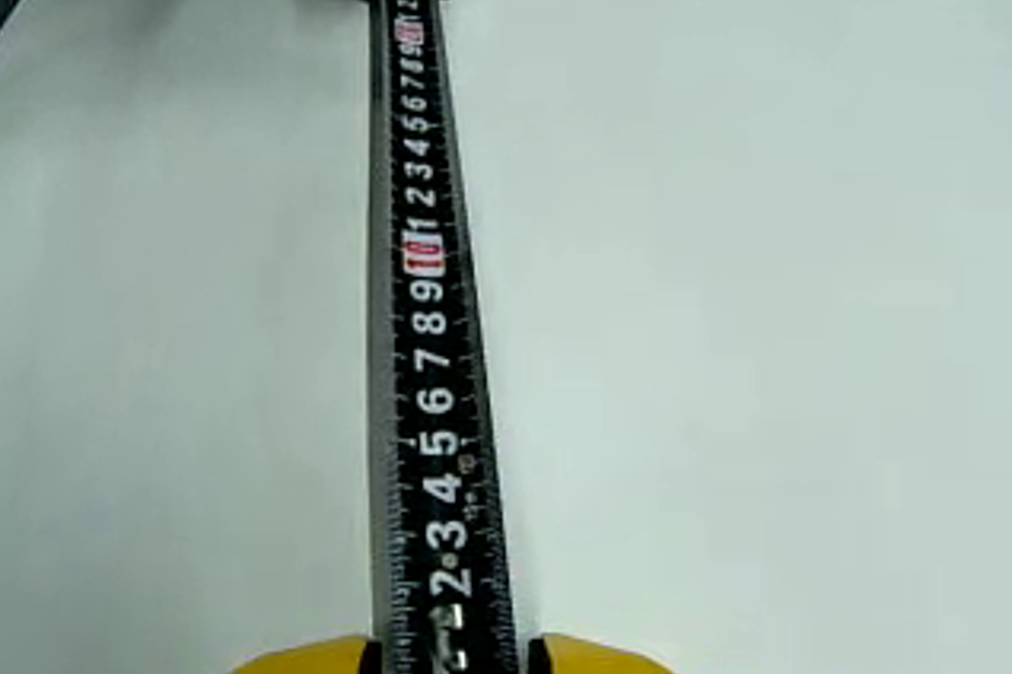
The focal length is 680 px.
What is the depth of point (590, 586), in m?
0.137
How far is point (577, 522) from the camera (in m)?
0.145
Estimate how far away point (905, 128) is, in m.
0.226
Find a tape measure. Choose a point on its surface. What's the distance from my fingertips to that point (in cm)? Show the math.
Where the fingertips would meet: pixel (475, 614), depth ≈ 12.5 cm
Tape measure: pixel (453, 640), depth ≈ 11.1 cm
Ahead = object depth − fingertip depth = 11.1 − 12.5 = -1.4 cm
Right of the fingertips ≈ -0.4 cm
Down from the fingertips ≈ -0.2 cm
Total distance = √(ahead² + right² + down²) = √((-1.4)² + (-0.4)² + (-0.2)²) = 1.5 cm
